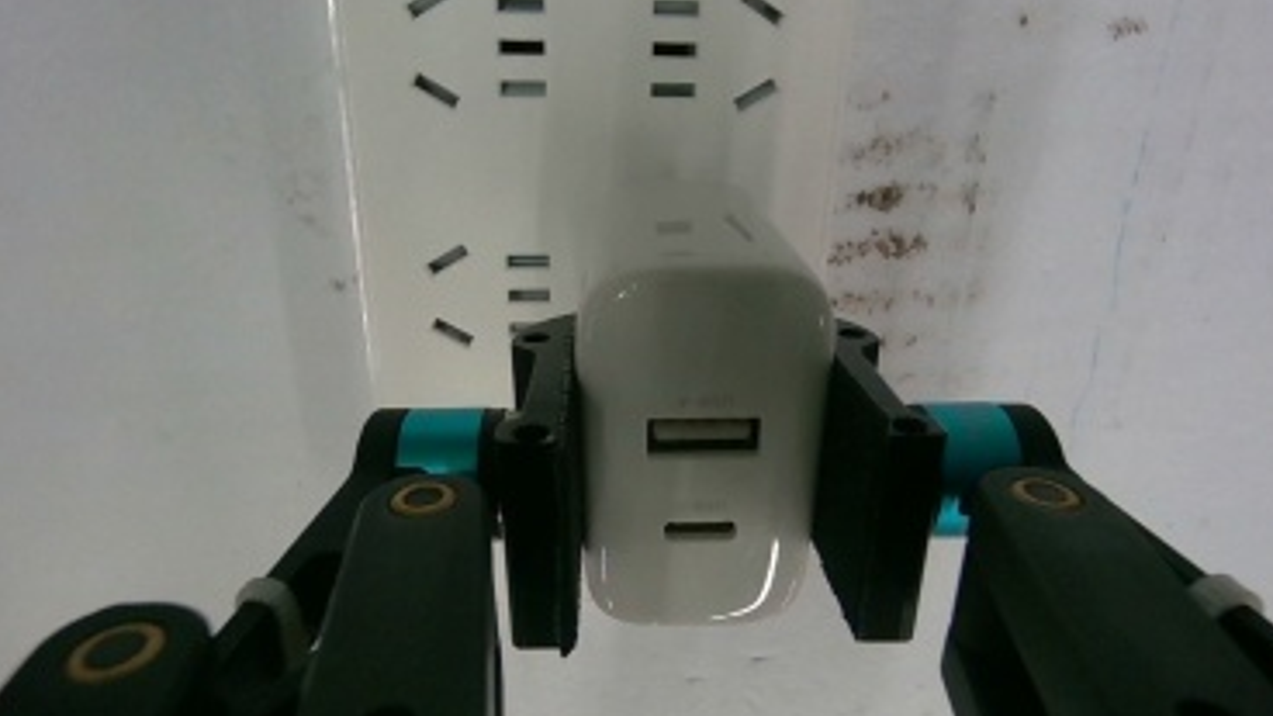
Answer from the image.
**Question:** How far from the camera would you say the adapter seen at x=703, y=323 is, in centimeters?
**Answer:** 8.9 cm.

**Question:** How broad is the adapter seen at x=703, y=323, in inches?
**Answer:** 1.2 in.

